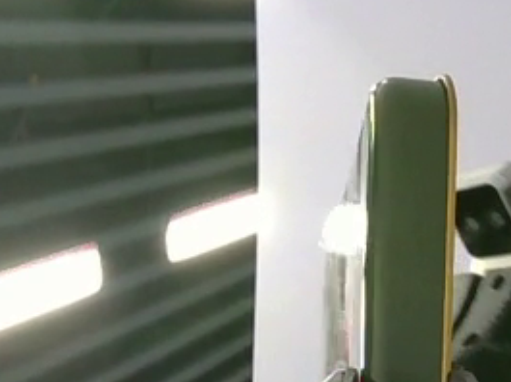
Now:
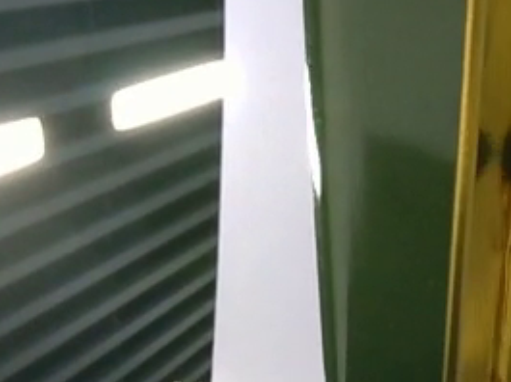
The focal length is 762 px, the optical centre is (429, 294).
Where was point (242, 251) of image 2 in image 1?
[273, 378]
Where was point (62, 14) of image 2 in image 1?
[123, 156]
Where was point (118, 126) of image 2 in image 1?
[171, 257]
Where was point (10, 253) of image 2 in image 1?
[66, 379]
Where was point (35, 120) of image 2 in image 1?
[95, 253]
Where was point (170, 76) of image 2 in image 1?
[221, 208]
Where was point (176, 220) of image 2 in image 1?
[225, 344]
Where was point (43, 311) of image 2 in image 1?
out of view
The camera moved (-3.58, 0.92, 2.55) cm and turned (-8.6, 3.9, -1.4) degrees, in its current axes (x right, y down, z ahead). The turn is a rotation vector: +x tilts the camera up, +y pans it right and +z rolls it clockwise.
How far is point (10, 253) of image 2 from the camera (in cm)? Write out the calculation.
Match in image 1: (66, 379)
Lens distortion: small
Without the rotation = (66, 379) rotated by (8.6, -3.9, 1.4) degrees = (1, 255)
Parallax in x = 1 - 10 = -9 px, too small to triangulate
Depth by eye: about 229.7 cm
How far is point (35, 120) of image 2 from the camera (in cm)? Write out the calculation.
Match in image 1: (95, 253)
Lens distortion: small
Without the rotation = (95, 253) rotated by (8.6, -3.9, 1.4) degrees = (26, 124)
Parallax in x = 26 - 35 = -9 px, too small to triangulate
Depth by eye: about 215.8 cm
